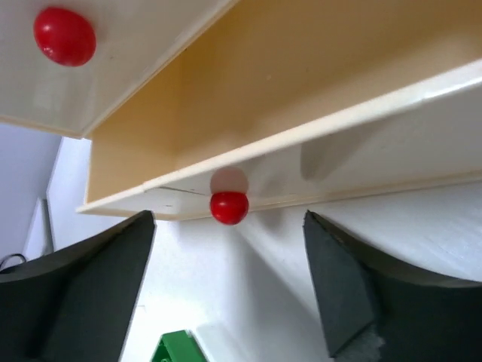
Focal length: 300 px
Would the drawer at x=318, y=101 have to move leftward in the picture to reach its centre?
Yes

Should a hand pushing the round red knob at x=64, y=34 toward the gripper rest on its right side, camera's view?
No

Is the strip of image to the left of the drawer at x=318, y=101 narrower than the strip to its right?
No

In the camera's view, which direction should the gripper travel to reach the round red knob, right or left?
Left

